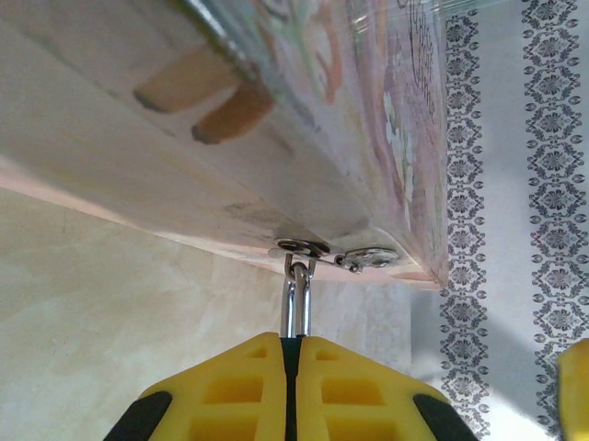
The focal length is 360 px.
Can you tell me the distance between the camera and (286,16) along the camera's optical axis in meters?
0.042

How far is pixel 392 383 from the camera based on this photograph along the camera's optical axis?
0.221 feet

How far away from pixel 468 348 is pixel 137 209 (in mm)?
628

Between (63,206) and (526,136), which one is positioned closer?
(63,206)

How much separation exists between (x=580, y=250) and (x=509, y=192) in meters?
0.126

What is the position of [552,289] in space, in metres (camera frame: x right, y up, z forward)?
(0.395, -0.099, 0.535)

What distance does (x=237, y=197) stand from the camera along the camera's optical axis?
71mm

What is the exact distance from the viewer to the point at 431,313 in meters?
0.612

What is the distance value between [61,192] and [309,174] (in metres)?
0.063

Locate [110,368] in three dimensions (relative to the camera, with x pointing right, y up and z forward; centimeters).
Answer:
(-5.5, -4.5, 11.2)

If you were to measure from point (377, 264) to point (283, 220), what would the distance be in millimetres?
43

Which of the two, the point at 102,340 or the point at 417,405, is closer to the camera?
the point at 417,405

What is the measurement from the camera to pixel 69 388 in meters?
0.100

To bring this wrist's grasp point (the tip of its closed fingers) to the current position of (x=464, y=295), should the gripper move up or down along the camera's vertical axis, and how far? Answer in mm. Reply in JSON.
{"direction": "down", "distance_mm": 84}

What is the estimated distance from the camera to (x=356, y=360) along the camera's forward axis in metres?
0.077

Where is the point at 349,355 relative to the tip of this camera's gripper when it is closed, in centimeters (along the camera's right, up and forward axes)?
(1.3, 0.5, -1.4)

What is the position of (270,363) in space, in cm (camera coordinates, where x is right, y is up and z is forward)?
(-0.4, -2.9, 7.5)

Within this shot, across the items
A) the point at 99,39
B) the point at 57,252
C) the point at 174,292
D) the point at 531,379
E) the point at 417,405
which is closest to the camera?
the point at 99,39

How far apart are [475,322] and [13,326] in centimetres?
63.0

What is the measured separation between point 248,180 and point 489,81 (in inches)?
26.53

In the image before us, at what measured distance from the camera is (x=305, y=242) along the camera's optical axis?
100 mm

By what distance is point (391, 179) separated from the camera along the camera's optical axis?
0.085 m

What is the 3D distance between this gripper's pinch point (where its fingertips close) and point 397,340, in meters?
0.421

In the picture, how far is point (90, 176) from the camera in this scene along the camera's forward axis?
6.9 cm

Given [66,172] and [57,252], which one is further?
[57,252]

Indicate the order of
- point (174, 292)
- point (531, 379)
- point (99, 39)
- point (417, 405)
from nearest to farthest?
point (99, 39) < point (417, 405) < point (174, 292) < point (531, 379)

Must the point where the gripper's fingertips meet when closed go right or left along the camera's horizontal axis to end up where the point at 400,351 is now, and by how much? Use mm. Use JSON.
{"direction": "right", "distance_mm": 153}
